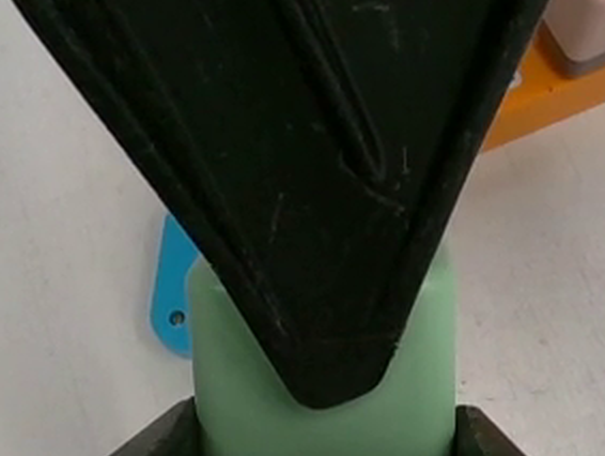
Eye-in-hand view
**Is pixel (x=516, y=281) less than 60cm from the camera? (yes/no)**
yes

**Pick the nearer of pixel (x=182, y=281) and pixel (x=319, y=384). Answer in a sentence.**
Pixel (x=182, y=281) and pixel (x=319, y=384) differ in depth, and the closer of them is pixel (x=319, y=384).

**Who's farther from the camera here, pixel (x=409, y=292) or pixel (x=529, y=320)? Answer in a sentence.**
Between pixel (x=409, y=292) and pixel (x=529, y=320), the more distant from the lens is pixel (x=529, y=320).

